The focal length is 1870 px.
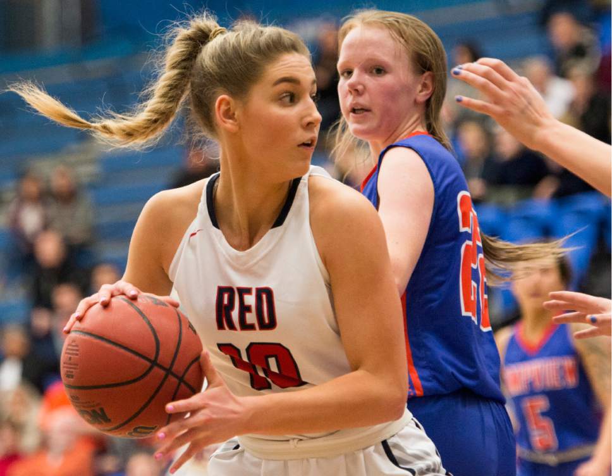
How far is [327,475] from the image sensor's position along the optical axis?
530 centimetres

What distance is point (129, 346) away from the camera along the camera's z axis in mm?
4747

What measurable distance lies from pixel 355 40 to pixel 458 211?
2.73ft

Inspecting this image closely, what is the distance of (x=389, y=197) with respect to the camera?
5.77m

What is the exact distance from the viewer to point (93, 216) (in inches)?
968

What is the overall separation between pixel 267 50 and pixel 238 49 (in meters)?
0.09

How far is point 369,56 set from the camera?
6345 mm

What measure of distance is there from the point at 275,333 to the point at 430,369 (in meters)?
0.71

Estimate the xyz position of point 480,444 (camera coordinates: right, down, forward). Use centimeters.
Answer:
(53, 63, 569)

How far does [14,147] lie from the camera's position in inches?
1106

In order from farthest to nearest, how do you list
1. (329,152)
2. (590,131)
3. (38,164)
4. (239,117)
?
(38,164), (329,152), (590,131), (239,117)

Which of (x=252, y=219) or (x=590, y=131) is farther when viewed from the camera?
(x=590, y=131)

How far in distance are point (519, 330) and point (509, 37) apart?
11.5 metres

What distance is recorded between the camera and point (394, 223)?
5649 mm

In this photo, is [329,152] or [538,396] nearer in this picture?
[538,396]

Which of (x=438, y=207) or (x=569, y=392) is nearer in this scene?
(x=438, y=207)

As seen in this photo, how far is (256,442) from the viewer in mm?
5505

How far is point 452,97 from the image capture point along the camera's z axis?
56.3ft

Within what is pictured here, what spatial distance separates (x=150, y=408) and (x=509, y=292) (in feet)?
32.6

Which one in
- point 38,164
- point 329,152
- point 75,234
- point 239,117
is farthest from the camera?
point 38,164

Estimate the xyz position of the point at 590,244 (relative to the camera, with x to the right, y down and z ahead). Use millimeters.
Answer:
(2044, 48, 13437)

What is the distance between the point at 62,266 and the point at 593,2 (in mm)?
6077

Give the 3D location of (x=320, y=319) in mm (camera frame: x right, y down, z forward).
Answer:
(40, 221, 5078)
